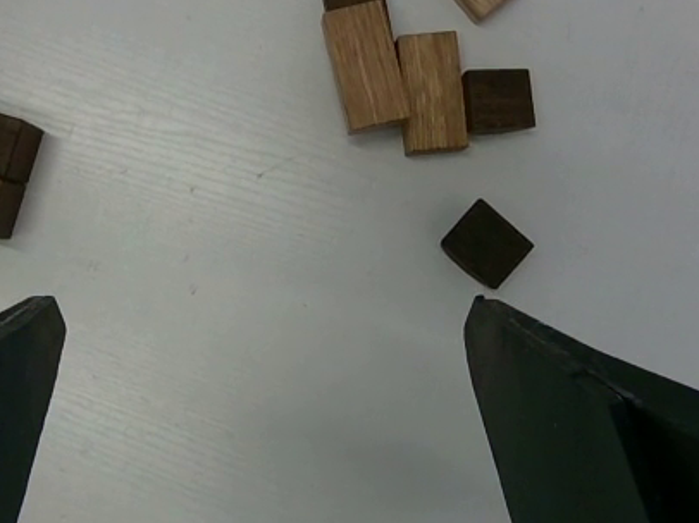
Operator: Sweeping your gaze down the frame from its upper edge, which would you notice first, the dark block near (481, 245) or the shorter brown block near (434, 126)?
Robot: the shorter brown block
Operator: Should a rope on the dark block near (481, 245) be pulled leftwards to centre it in the frame?
Robot: yes
